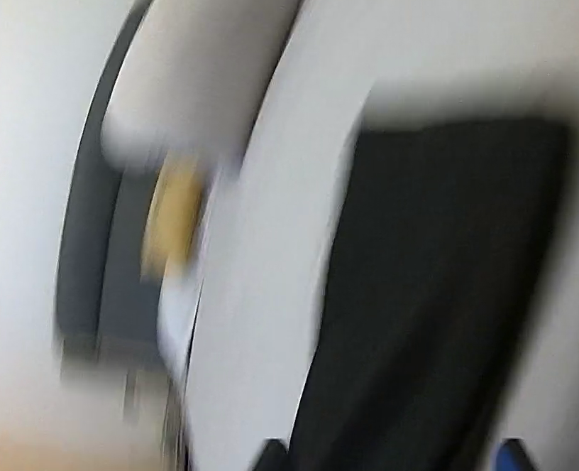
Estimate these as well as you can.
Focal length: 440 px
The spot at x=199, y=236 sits 1.56 m from the camera.
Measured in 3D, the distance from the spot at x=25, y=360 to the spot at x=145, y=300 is 0.81 m.
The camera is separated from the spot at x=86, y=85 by 1.92 m.
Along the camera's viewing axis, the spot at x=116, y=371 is 2.03 m out.
